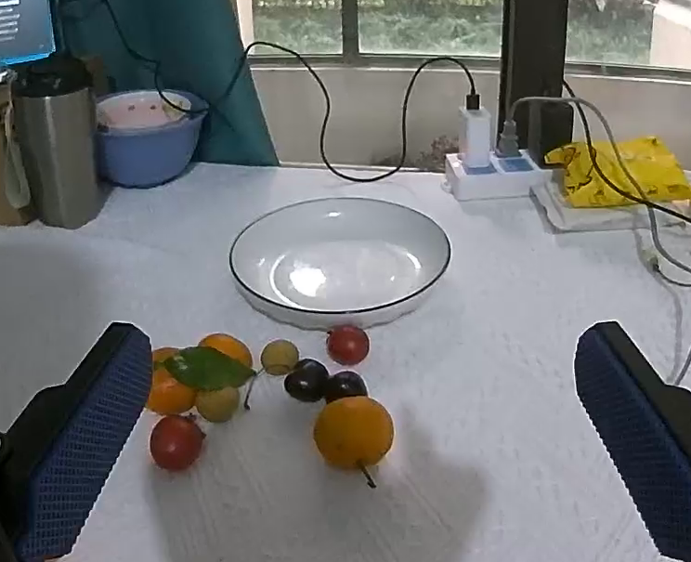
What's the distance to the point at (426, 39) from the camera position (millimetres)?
1959 mm.
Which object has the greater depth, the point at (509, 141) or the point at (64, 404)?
The point at (509, 141).
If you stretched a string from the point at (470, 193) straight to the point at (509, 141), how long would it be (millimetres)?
88 mm.
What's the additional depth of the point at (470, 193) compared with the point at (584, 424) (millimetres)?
257 mm.
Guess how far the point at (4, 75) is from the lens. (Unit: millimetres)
558 mm.
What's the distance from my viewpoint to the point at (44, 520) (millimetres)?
71 mm.
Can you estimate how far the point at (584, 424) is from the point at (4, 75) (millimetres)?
678 mm.
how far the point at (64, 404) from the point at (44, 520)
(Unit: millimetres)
21 mm.
